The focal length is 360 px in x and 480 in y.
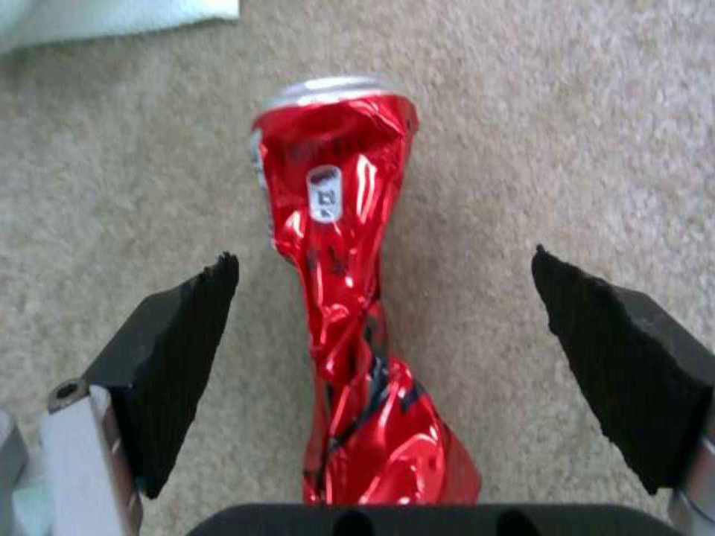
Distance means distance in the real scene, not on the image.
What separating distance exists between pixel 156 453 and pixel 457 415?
9.6 cm

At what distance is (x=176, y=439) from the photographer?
0.085 meters

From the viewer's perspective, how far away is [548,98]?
146 millimetres

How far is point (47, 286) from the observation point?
0.520 feet

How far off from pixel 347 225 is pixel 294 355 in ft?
0.176

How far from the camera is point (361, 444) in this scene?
8.5cm

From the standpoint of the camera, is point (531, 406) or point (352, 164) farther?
point (531, 406)

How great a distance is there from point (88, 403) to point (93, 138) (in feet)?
0.467

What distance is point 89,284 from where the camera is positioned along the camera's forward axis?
6.14 inches

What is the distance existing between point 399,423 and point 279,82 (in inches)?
4.93

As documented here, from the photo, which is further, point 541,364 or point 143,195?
point 143,195

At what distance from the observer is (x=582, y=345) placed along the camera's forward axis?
0.100 m

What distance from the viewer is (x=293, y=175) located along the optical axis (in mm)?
106

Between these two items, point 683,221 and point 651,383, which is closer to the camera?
point 651,383

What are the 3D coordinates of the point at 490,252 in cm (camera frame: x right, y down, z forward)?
(5.1, -0.5, 13.9)

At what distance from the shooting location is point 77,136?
0.557ft

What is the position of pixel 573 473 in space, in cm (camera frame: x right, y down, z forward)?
(7.3, 5.2, 12.3)
